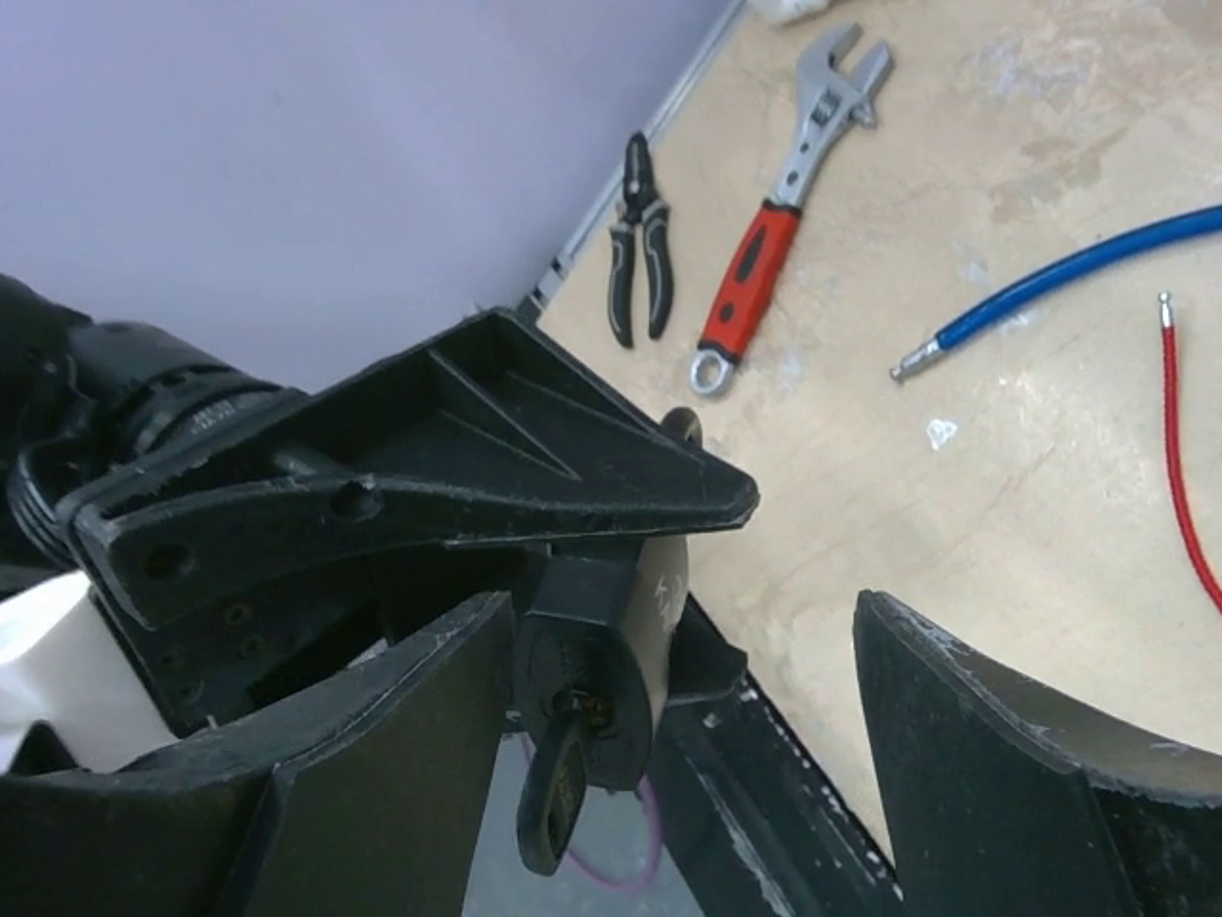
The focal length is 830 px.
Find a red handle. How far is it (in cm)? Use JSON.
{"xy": [737, 310], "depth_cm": 53.7}
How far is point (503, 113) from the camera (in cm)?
62.9
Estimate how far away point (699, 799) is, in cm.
49.3
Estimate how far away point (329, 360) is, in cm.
68.6
